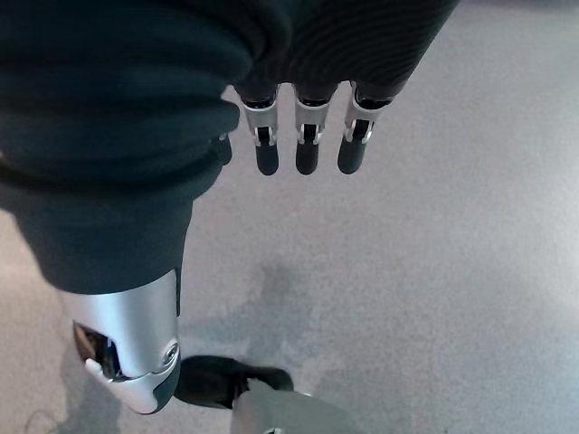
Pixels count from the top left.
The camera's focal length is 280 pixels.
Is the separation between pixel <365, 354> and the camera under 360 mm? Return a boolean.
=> False
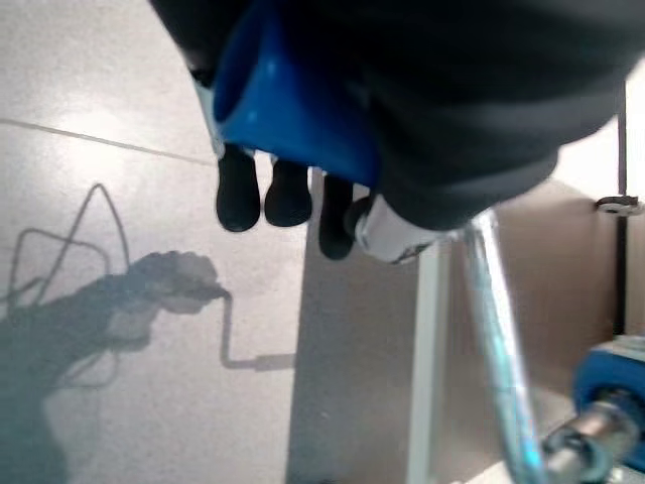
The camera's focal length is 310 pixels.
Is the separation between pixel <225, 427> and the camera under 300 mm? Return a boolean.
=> False
